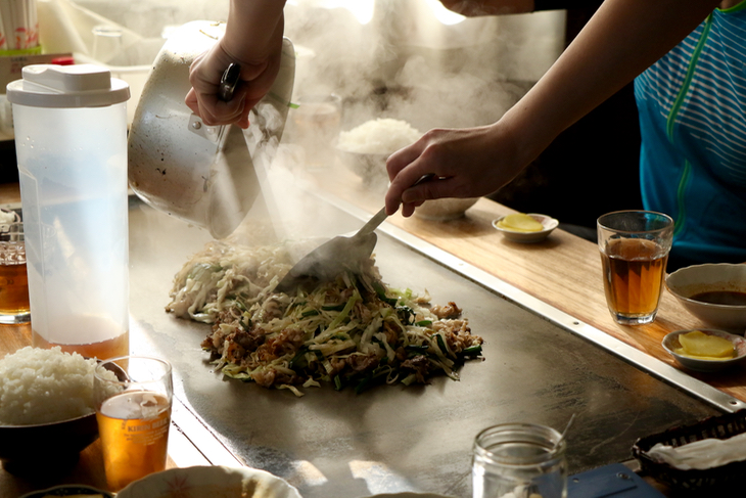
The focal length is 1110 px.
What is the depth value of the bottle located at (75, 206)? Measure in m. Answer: 1.001 m.
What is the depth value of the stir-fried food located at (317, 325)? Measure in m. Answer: 1.133 m.
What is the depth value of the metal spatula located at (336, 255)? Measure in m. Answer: 1.173 m.
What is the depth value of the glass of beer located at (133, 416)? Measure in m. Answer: 0.862 m.
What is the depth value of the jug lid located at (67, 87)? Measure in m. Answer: 0.961 m.
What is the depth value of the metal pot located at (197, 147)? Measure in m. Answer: 1.131 m.
